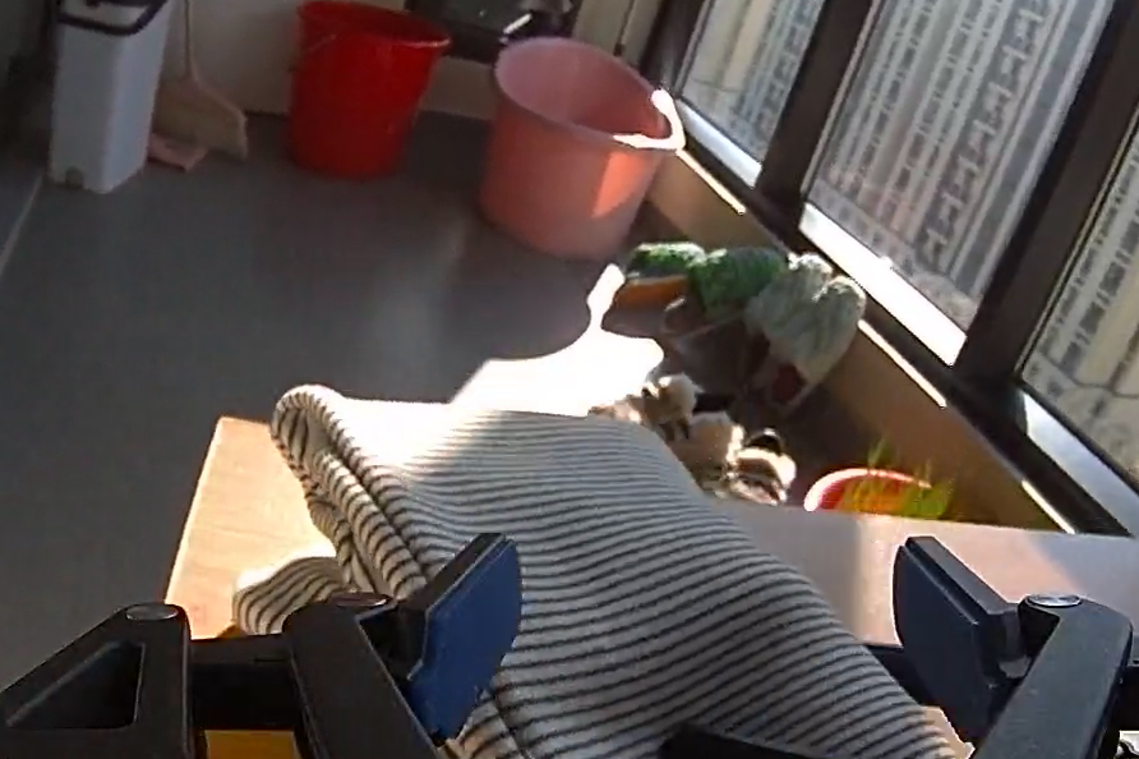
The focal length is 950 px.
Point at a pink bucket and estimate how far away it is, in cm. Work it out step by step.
Position in the image: (573, 159)
Edge pixels: (495, 104), (644, 196)
Size in the image = sqrt((644 - 495)**2 + (196 - 104)**2) = 175 px
True size ~ 36.0 cm
Depth = focal length * true size / size in the image = 950 * 36.0 / 175 = 195.4 cm
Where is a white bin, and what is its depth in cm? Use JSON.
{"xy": [107, 69], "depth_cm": 136.2}
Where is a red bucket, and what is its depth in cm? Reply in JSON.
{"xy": [363, 82], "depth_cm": 181.7}
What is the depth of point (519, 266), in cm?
183.9
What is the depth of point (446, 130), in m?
2.260
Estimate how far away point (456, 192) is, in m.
2.034
